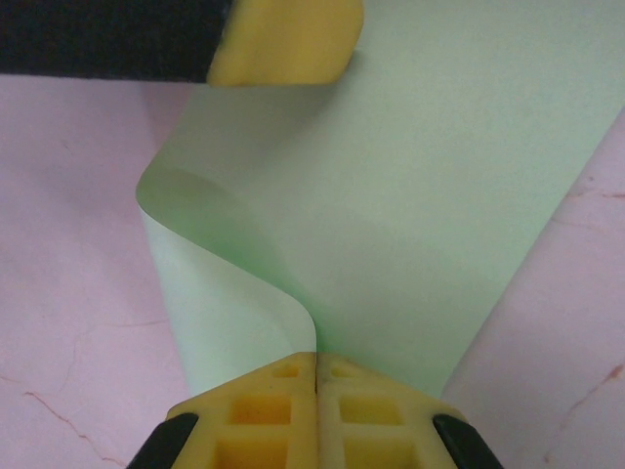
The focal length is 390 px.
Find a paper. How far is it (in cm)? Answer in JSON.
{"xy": [387, 195], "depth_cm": 9.0}
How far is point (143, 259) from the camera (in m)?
0.13
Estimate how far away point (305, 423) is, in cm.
6.2
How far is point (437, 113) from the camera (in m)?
0.08
